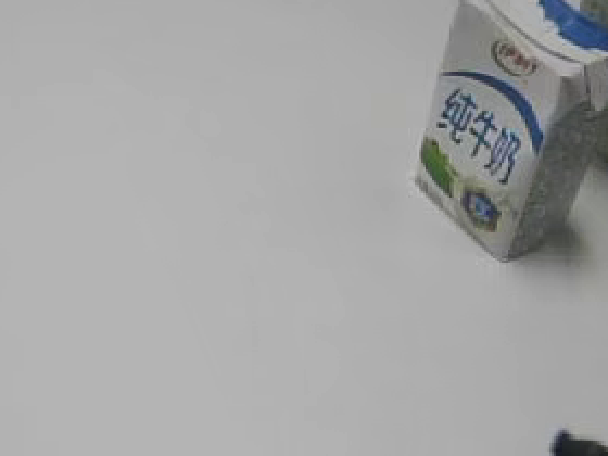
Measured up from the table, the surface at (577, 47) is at 107mm.
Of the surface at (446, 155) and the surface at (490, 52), the surface at (446, 155) is lower.
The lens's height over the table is 349mm.
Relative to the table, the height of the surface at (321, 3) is 0mm.
